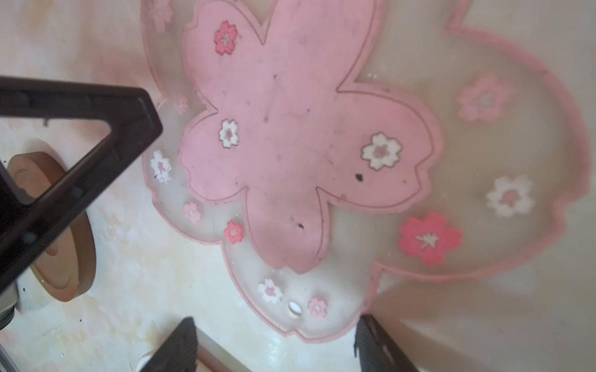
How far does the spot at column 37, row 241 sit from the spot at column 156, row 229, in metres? Close to 0.076 metres.
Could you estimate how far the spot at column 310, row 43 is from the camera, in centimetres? Roughly 8.5 centimetres from the viewpoint.
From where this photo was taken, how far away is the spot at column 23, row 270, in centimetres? Depth: 6.5 centimetres.
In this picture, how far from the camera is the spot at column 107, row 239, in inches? The spot at column 107, row 239 sits about 6.6 inches away.
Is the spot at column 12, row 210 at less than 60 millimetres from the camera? no
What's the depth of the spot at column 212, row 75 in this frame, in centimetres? About 10.3 centimetres.
